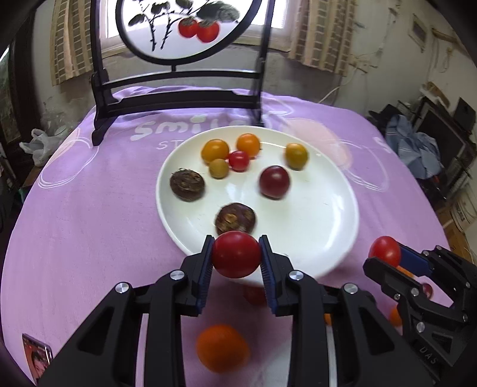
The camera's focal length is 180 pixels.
Question: If a laser pointer's dot moved from the dark red tomato at pixel (274,182) to the round painted screen on a screen displaying this picture, would it travel left or right?
Answer: left

Question: If this photo were converted to a disparity image with closer points shown lighter, which would be darker, the dark red tomato at pixel (274,182) or the round painted screen?
Answer: the round painted screen

Question: Seen from the camera, is the motion right or left when the hand shifts sideways from where the dark red tomato at pixel (274,182) is to where the round painted screen is?
Answer: left

Question: Trimming the picture strip by strip from its bottom, does the round painted screen survive longer than the dark red tomato at pixel (274,182)?
Answer: yes

